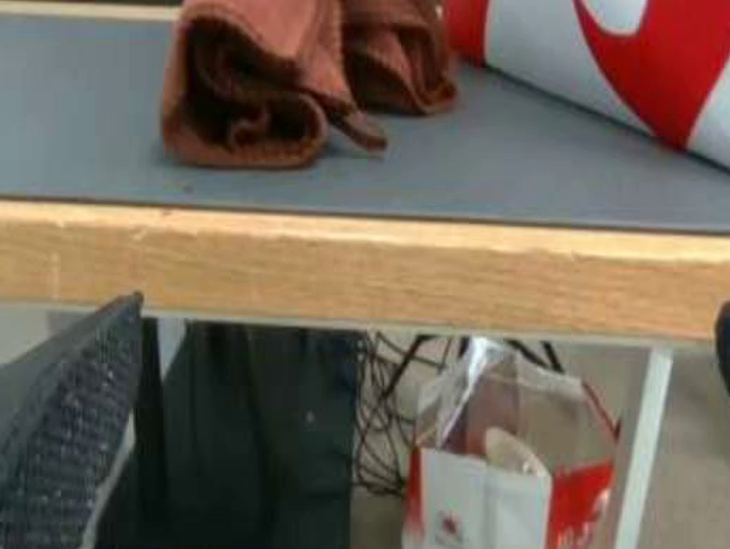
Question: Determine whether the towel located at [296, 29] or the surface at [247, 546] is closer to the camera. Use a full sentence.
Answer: Between the towel located at [296, 29] and the surface at [247, 546], the one closer to the camera is the towel located at [296, 29].

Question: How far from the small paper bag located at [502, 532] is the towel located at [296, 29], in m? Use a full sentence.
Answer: The towel located at [296, 29] and the small paper bag located at [502, 532] sit about 0.832 meters from each other.

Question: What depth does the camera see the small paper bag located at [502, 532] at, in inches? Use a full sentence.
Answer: The small paper bag located at [502, 532] has a depth from the camera of 38.9 inches.

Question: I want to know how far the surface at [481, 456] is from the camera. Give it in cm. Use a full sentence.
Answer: From the lens, the surface at [481, 456] is about 120.2 centimeters away.

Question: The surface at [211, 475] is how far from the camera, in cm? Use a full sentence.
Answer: From the lens, the surface at [211, 475] is about 126.9 centimeters away.

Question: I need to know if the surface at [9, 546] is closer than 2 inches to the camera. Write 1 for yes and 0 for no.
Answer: 0

